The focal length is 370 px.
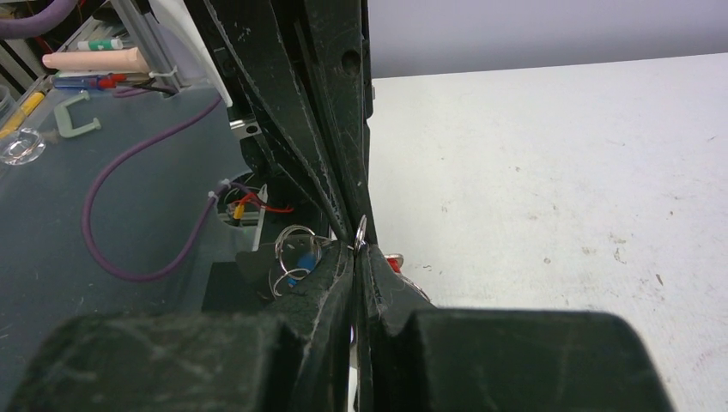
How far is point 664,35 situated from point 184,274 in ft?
2.743

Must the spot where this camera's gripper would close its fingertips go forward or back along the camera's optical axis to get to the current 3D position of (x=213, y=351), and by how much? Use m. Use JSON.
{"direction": "back", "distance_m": 0.117}

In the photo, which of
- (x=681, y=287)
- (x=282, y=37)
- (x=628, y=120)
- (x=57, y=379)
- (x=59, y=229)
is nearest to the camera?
(x=57, y=379)

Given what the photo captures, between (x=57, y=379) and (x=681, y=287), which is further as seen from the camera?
(x=681, y=287)

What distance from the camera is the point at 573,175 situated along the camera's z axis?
1.562 feet

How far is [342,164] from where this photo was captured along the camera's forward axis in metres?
0.153

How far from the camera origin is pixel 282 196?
0.455 m

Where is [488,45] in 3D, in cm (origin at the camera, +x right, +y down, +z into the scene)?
(22.1, -27.7, 64.1)

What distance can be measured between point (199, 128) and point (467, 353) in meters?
0.639

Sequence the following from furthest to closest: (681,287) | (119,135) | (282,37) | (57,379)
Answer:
(119,135) > (681,287) > (282,37) > (57,379)

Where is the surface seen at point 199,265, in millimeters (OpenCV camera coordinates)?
(-191, 71, 438)

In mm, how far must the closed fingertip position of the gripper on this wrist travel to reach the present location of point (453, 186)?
355

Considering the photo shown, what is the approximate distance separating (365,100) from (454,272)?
0.932 ft

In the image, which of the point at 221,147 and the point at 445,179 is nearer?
the point at 445,179

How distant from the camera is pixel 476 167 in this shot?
49.8 centimetres

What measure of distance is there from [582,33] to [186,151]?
0.675 m

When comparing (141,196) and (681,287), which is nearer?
(681,287)

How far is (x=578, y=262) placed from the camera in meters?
0.401

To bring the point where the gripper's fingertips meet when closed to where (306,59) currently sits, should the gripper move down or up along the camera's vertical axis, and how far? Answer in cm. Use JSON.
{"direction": "up", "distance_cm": 7.5}

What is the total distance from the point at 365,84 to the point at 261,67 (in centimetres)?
4.4

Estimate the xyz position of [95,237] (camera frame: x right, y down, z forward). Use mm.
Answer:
(-342, 41, 476)

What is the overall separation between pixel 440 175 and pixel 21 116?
72.3cm

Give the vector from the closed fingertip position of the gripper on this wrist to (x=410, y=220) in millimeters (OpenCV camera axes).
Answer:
(63, 0, 303)

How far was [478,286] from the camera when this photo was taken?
393 millimetres

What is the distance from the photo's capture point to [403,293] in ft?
0.300

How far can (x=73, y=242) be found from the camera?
18.61 inches

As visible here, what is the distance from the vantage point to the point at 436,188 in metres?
0.480
